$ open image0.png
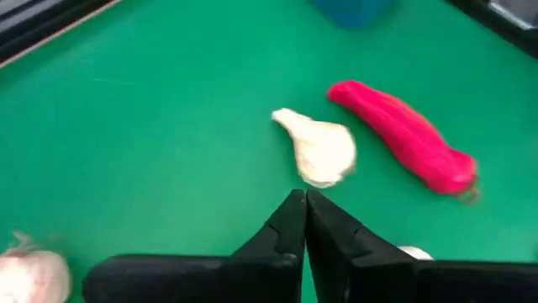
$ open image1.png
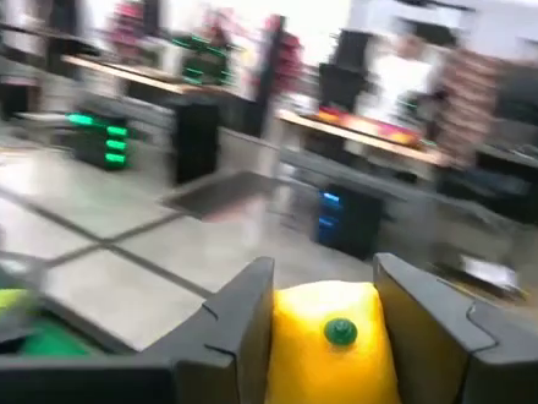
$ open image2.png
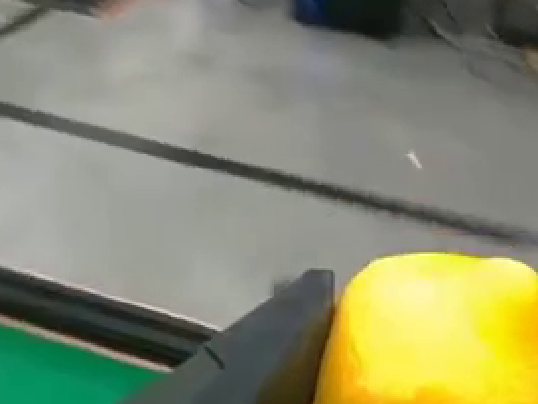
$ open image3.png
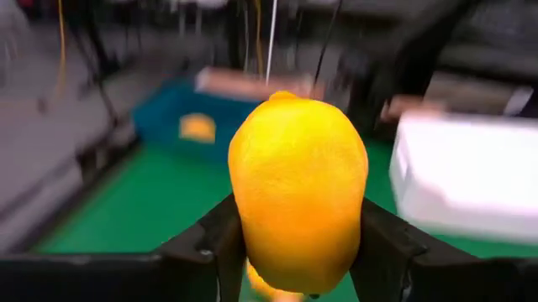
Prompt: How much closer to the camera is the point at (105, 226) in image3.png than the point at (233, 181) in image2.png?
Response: 152.0 centimeters.

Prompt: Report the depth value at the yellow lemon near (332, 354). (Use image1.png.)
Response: 8.7 centimeters.

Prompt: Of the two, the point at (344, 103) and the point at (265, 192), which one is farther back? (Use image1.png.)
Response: The point at (265, 192).

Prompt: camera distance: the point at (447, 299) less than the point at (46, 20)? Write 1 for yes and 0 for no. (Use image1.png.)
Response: 1

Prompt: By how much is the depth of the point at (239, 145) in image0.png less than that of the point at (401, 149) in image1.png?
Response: 238.6 centimeters.

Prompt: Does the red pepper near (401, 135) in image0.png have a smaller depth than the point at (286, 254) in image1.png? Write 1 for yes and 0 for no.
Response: 1

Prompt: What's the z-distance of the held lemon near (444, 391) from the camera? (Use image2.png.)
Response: 7.7 centimeters.

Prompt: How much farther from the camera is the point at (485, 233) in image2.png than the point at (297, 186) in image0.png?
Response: 150.7 centimeters.

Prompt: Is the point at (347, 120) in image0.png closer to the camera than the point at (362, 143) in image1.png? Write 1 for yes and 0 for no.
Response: 1

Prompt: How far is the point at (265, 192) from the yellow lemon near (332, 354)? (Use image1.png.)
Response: 367.9 centimeters.

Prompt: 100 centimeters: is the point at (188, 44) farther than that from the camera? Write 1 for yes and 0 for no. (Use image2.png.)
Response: 1

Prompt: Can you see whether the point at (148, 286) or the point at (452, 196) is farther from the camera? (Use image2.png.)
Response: The point at (452, 196).

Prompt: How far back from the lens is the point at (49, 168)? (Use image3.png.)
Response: 156.7 centimeters.

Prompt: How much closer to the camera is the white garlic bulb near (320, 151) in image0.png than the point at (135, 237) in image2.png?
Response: 151.7 centimeters.

